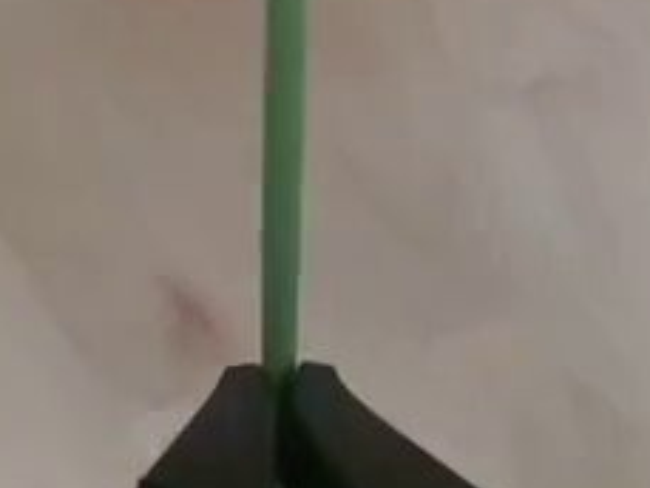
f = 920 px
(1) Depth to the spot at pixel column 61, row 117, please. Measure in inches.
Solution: 6.3 in
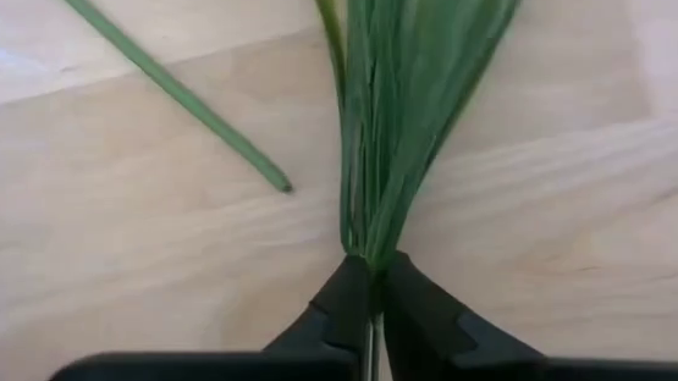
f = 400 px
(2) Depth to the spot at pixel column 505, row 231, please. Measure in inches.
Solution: 4.5 in
